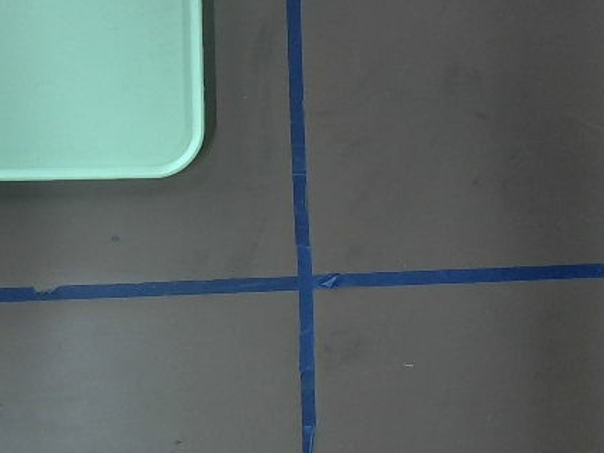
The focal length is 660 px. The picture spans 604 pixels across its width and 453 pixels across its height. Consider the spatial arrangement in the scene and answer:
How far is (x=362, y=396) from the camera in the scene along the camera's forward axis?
477 millimetres

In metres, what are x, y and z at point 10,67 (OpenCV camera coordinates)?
(-0.204, -0.111, 0.458)

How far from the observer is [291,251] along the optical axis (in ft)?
1.55

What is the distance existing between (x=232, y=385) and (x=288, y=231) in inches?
4.63

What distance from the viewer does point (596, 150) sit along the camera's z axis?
486 millimetres

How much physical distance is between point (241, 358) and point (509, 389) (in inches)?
7.71

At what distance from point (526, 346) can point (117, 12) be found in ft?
1.24

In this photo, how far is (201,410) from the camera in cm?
47.1

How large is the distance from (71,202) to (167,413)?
0.17 metres

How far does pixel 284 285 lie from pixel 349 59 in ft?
0.55

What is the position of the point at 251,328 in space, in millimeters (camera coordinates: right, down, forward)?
(-36, 73, 473)

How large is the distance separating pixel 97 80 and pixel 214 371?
0.728 feet

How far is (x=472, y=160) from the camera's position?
0.48m

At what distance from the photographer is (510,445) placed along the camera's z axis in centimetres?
48.4

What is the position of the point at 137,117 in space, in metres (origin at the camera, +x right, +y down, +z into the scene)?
(-0.116, -0.077, 0.464)

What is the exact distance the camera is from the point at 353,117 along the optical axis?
47.6 centimetres

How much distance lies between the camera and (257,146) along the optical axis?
0.47m

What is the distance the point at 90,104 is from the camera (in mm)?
463
